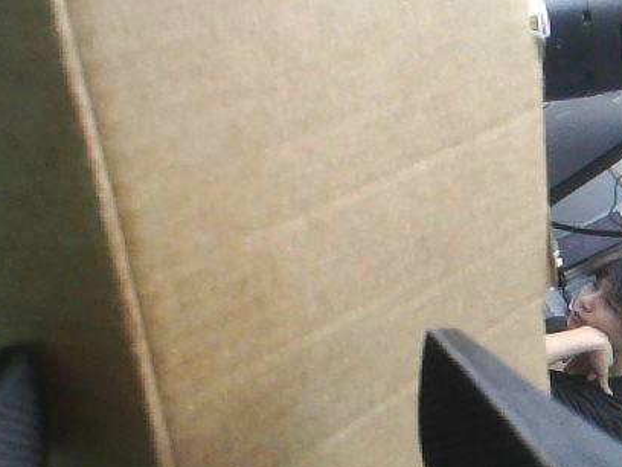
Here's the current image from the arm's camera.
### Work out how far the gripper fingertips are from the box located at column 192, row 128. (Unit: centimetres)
4.3 centimetres

